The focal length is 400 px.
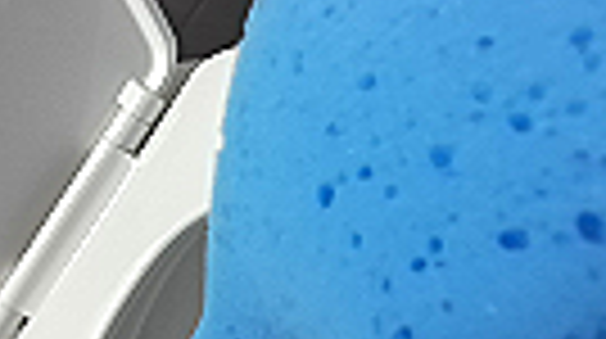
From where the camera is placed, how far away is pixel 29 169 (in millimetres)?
259

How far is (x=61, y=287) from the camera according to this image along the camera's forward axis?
26.0 centimetres

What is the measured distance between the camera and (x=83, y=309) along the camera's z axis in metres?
0.24

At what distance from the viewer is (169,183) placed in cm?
24.4

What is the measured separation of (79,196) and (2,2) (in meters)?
0.12

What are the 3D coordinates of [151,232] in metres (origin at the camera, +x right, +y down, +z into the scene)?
(-0.091, 0.038, 0.238)

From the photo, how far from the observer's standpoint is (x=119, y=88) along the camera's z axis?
27.3 centimetres

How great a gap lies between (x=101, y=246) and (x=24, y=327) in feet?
0.28

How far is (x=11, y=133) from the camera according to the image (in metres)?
0.25

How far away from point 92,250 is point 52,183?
0.180 ft

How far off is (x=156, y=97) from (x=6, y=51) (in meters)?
0.08

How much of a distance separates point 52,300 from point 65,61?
0.15m

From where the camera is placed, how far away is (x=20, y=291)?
0.865 feet

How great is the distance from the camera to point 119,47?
26.6 centimetres

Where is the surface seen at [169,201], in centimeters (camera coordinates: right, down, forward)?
(-8.0, 1.9, 23.9)

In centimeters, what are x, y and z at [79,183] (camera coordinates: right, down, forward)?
(-14.9, 0.9, 26.6)

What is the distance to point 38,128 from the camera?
256mm

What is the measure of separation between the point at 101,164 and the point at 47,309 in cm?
10.1
